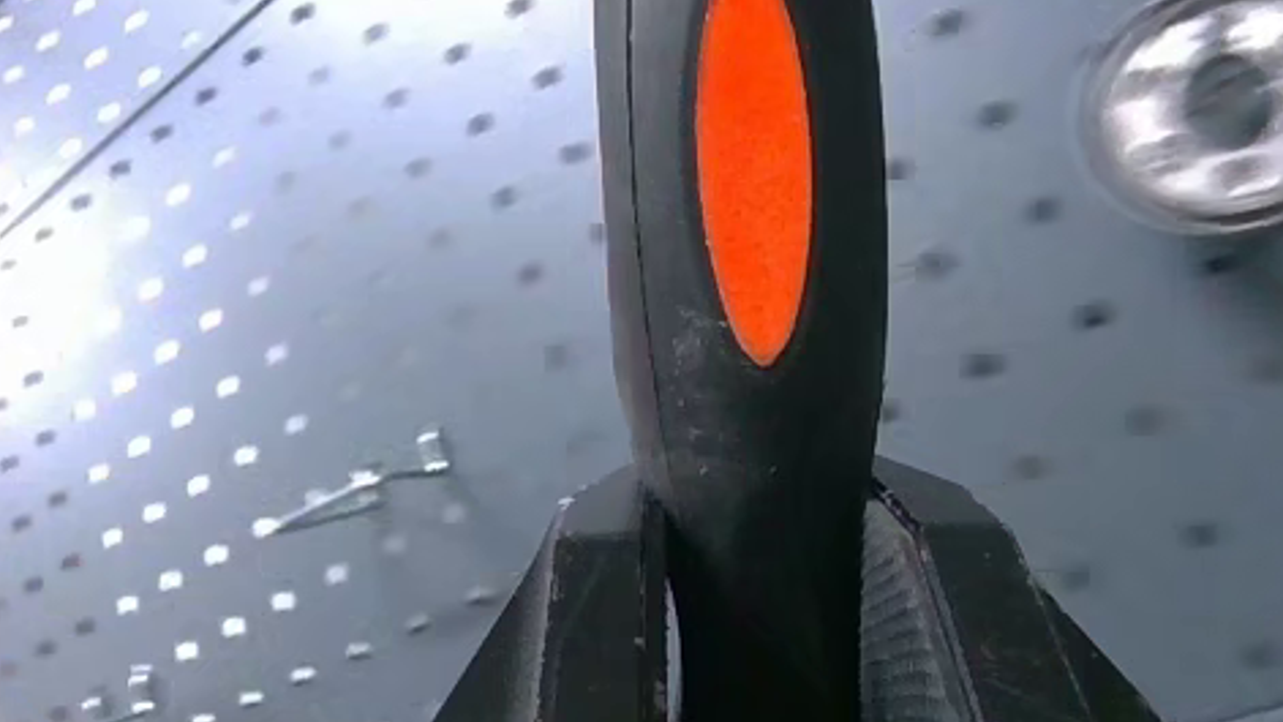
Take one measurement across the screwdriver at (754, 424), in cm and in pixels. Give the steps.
Actual span ≈ 2.0 cm
Opposite edges: (633, 431), (875, 418)
Span in the image = √((875 − 633)² + (431 − 418)²) = 242 px
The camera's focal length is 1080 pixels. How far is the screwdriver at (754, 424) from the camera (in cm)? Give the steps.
Distance from the camera = focal length × actual span ÷ span in the image = 1080 × 2.0 ÷ 242 = 8.9 cm
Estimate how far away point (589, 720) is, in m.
0.066
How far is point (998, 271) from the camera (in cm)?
24.1
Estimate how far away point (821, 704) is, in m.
0.087
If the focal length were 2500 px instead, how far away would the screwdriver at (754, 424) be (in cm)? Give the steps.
Distance from the camera = focal length × actual span ÷ span in the image = 2500 × 2.0 ÷ 242 = 20.7 cm
